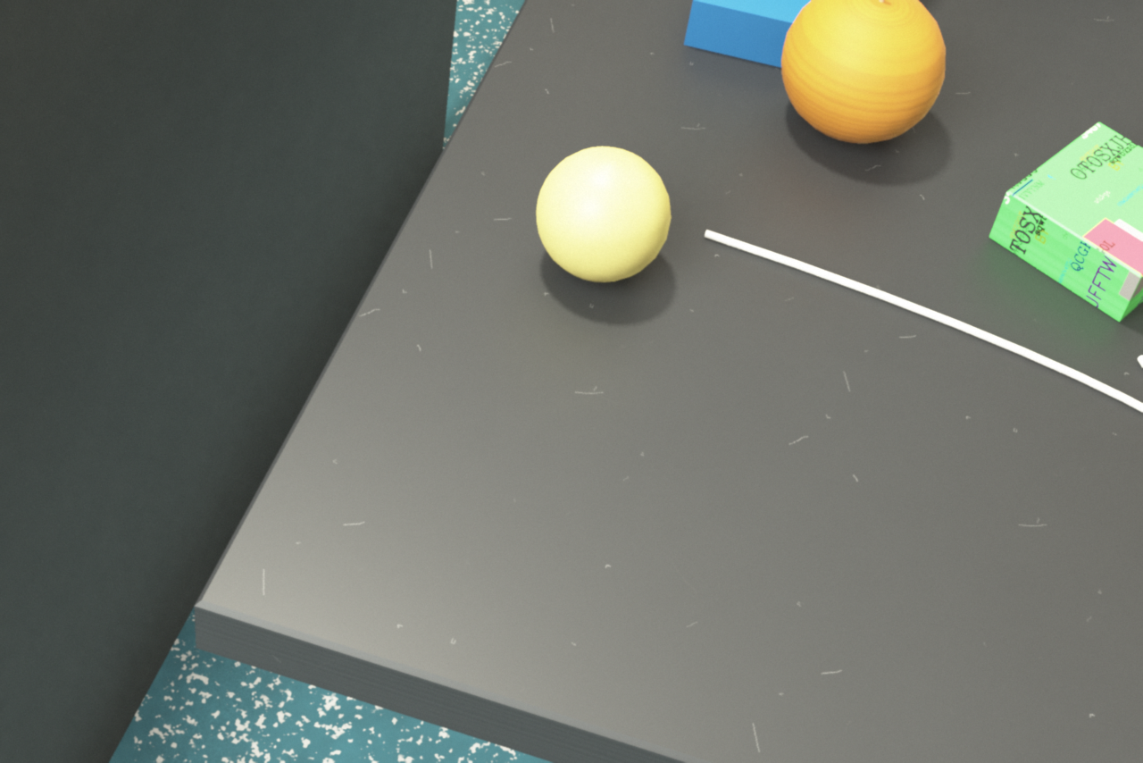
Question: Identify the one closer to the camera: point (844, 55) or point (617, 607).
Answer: Point (617, 607) is closer to the camera.

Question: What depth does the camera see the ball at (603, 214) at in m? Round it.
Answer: Approximately 0.75 metres.

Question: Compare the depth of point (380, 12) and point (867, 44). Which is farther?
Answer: It's point (380, 12).

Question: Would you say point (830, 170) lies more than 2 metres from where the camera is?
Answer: No.

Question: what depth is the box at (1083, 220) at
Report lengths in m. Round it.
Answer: 0.81 metres, roughly.

